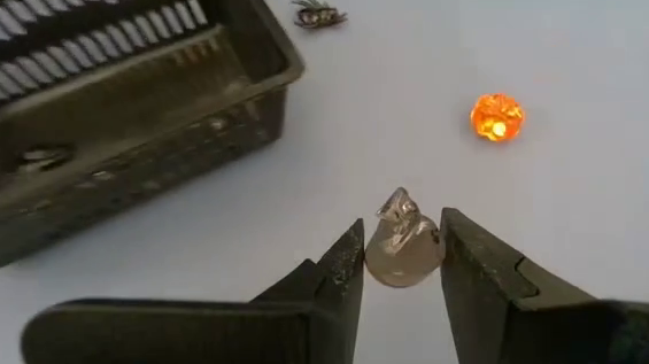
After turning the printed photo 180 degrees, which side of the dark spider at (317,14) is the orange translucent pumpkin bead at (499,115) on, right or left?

left

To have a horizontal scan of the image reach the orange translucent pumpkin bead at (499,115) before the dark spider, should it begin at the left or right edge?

right

